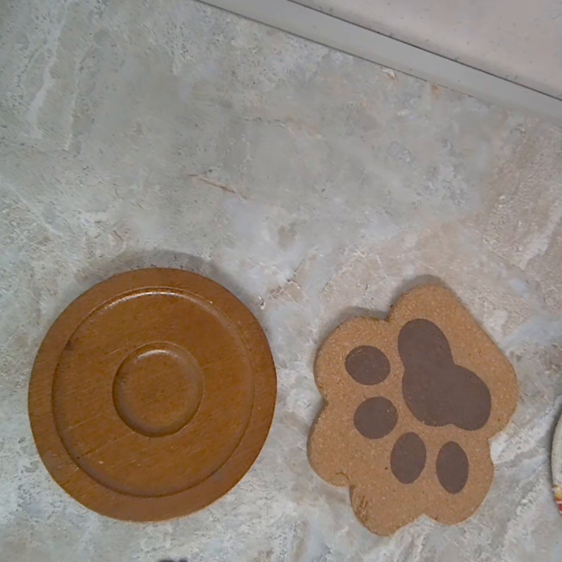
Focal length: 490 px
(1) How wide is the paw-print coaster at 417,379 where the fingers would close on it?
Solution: Close to 11.9 cm.
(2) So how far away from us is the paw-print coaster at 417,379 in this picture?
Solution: 27.1 cm, roughly.
